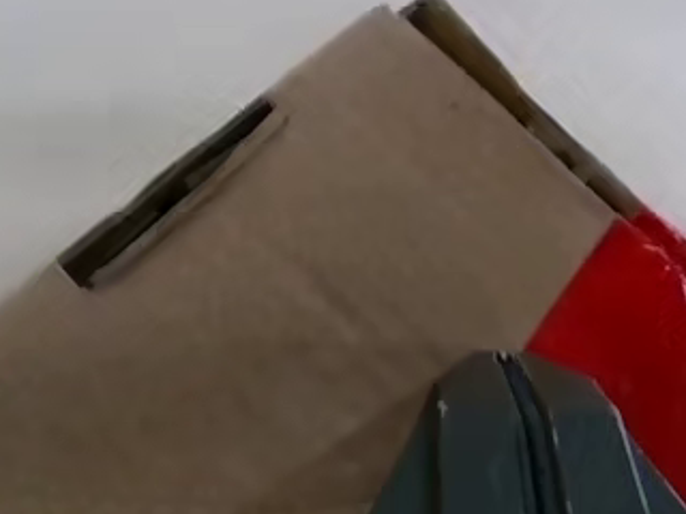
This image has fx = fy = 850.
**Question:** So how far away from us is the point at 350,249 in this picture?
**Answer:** 4.1in

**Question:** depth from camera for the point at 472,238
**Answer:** 4.4in

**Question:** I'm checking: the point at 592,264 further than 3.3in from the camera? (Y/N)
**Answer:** Y

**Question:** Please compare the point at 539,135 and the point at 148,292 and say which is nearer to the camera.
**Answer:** The point at 148,292

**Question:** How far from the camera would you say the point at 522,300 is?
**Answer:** 4.3in

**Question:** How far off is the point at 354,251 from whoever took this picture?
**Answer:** 4.1in

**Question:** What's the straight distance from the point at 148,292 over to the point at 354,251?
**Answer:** 1.0in

